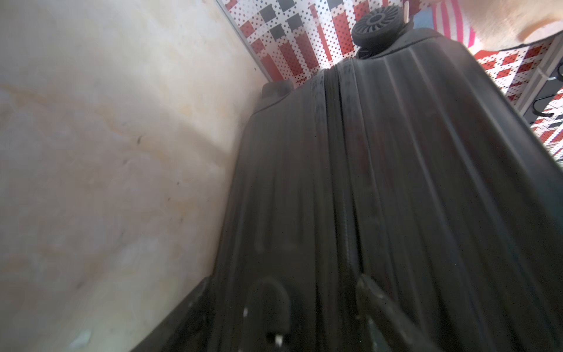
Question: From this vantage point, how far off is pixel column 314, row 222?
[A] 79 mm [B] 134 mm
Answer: [B] 134 mm

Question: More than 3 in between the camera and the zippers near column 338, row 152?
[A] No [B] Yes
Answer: [B] Yes

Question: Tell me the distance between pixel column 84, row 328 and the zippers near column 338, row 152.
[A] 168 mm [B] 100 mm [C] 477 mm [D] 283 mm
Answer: [A] 168 mm

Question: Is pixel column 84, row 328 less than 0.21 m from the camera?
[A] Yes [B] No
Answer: [A] Yes

